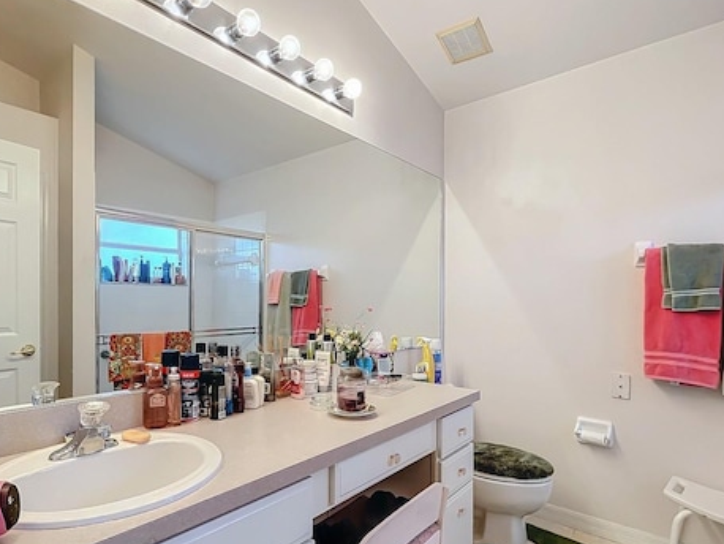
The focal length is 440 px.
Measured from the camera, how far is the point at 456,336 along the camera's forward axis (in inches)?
104

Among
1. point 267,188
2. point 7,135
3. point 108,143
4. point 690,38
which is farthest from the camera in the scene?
point 690,38

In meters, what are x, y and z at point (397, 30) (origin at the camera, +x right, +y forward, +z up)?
(0.16, 2.24, 1.16)

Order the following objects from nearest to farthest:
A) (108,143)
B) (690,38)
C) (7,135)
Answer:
1. (7,135)
2. (108,143)
3. (690,38)

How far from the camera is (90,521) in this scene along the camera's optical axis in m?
0.70

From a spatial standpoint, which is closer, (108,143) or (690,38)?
(108,143)

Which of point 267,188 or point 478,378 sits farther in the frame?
point 478,378

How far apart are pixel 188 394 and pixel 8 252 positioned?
0.60 m

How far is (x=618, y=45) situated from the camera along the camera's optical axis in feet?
7.20

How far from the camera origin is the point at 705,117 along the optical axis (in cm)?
205

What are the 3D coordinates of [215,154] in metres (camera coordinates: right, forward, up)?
(-0.51, 1.53, 0.40)

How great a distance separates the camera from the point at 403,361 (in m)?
2.36

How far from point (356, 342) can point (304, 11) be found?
139cm

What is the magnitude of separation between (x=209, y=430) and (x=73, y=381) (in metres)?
0.38

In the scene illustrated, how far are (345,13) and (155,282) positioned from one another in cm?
148

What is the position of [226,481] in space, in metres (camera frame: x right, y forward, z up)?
(-0.28, 0.88, -0.44)

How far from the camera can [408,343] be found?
2.37 m

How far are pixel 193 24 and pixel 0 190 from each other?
2.59ft

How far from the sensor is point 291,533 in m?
0.99

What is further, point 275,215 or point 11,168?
point 275,215

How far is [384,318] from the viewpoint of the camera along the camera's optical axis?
2.24 meters

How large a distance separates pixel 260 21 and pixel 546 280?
178 centimetres

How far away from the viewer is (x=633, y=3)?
2000 millimetres
